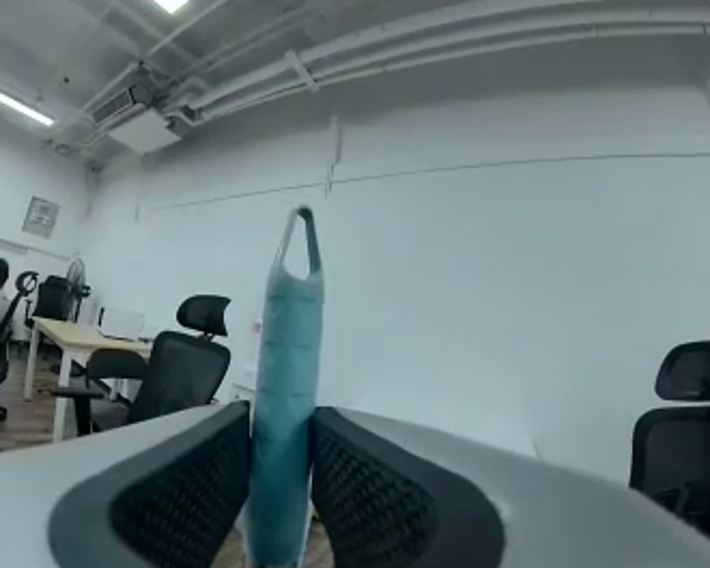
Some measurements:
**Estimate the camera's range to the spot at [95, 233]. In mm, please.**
3436 mm

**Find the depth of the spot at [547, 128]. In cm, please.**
158.1 cm

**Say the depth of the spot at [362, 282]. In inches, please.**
72.4 in

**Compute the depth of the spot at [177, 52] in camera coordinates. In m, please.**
2.029 m

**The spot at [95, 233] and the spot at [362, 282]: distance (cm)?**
390.1 cm

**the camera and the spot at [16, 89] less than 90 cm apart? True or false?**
false

